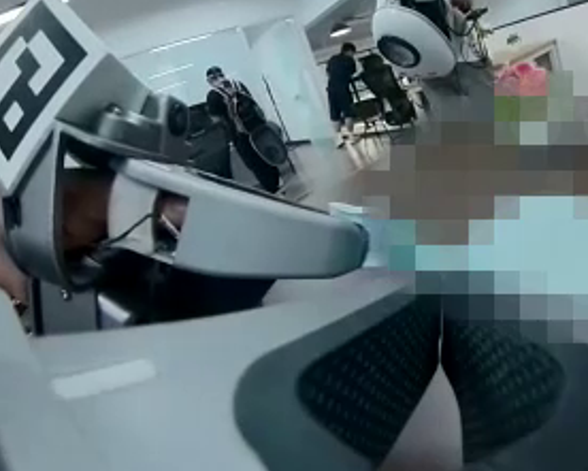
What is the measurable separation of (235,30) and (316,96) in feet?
5.365

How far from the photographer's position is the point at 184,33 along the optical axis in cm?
440.1

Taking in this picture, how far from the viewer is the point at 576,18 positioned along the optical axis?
1.297m

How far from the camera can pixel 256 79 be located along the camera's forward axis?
4918 mm

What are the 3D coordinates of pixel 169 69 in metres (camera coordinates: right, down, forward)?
(-1.990, -2.222, 4.624)

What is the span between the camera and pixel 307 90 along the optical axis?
16.269ft

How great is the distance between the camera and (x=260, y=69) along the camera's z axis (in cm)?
485.6

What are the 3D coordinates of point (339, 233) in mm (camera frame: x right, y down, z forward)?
(18, -1, 137)

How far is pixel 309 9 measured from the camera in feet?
13.820

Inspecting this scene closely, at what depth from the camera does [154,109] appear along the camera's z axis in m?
0.164

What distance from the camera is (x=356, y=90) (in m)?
3.981

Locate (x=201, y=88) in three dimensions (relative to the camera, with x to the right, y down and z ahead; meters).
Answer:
(-1.506, -2.046, 4.803)

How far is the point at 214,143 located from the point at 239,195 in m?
2.260

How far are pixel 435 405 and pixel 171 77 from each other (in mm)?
5404

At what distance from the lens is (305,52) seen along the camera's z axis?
15.472ft
